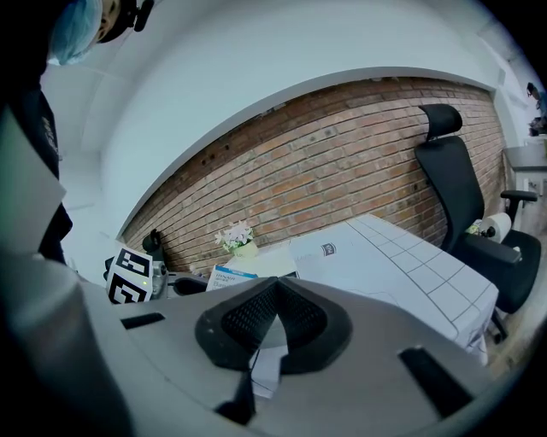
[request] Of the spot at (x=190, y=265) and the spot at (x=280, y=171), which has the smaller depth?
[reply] spot at (x=280, y=171)
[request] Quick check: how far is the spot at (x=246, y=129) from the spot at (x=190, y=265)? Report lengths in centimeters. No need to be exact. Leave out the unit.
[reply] 114
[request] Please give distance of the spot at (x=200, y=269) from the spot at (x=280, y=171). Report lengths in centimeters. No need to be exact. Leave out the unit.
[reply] 99
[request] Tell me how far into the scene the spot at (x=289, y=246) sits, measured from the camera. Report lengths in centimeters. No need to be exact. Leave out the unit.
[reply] 62
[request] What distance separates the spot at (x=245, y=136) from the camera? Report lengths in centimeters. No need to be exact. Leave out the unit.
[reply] 65
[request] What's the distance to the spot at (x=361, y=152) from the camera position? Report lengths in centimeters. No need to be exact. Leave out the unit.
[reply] 53
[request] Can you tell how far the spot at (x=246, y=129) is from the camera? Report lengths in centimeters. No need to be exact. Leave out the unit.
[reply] 64
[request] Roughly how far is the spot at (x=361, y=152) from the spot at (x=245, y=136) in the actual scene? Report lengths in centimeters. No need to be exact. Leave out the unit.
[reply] 62
